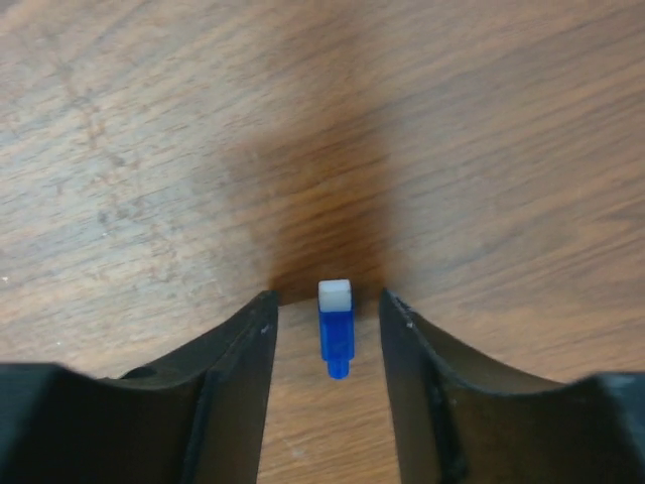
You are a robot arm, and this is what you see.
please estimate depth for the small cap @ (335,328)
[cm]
14.6

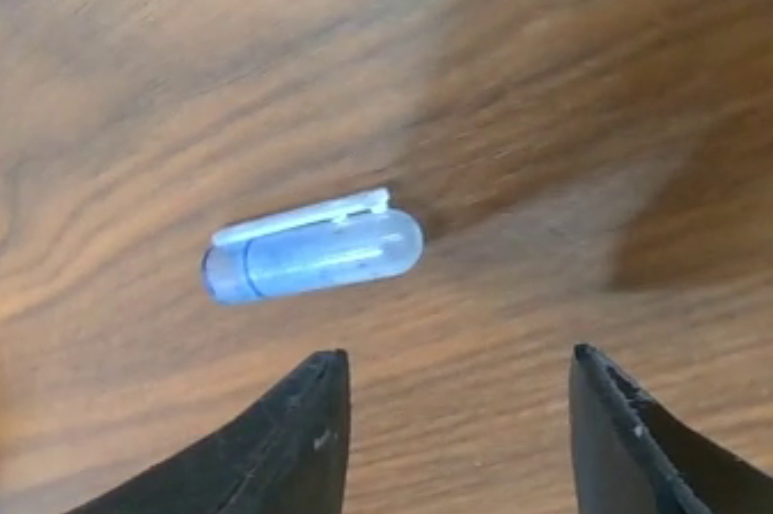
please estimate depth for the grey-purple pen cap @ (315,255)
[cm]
16.2

